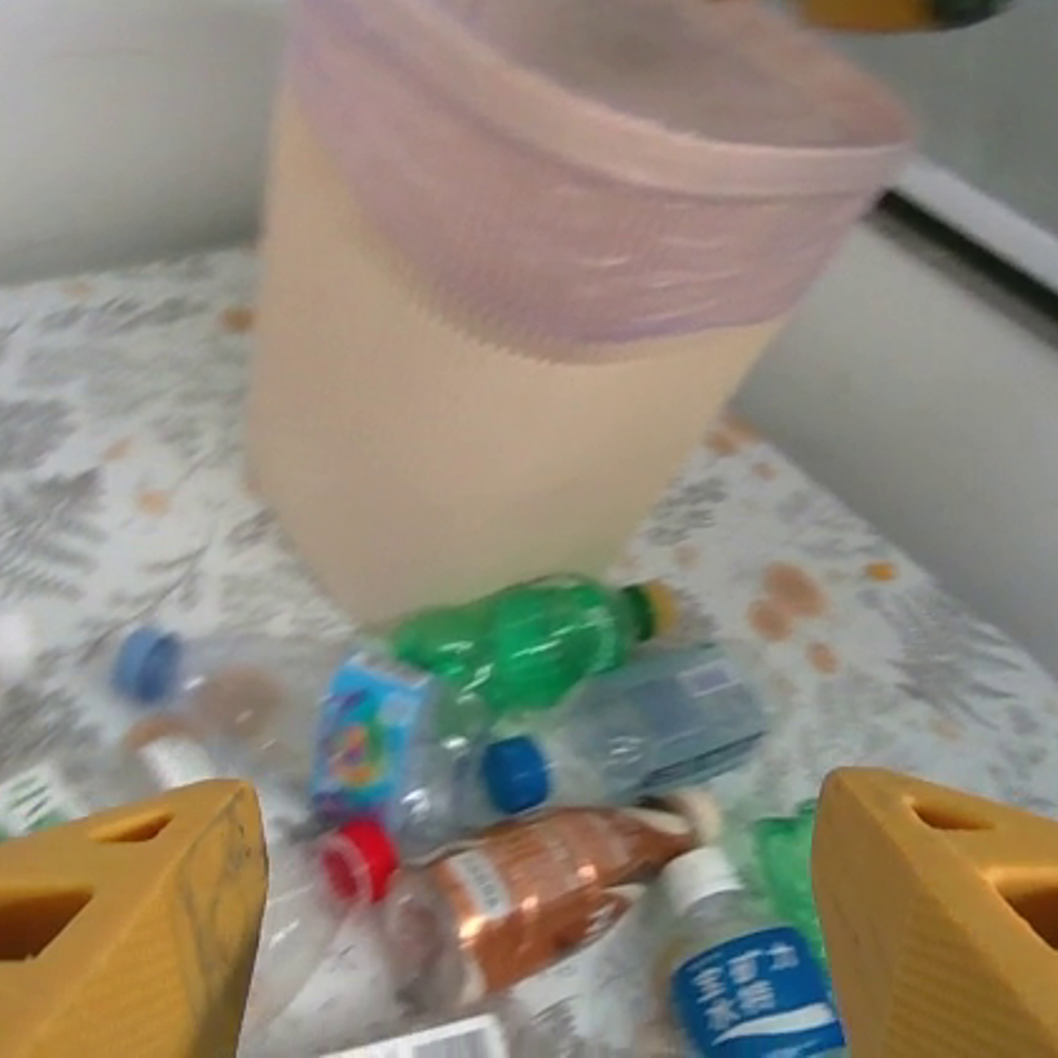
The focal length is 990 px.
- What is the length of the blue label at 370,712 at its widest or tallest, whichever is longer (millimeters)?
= 69
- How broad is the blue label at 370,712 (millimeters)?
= 40
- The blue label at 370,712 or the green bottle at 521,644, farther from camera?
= green bottle
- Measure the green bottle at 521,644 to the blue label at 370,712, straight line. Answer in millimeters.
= 101
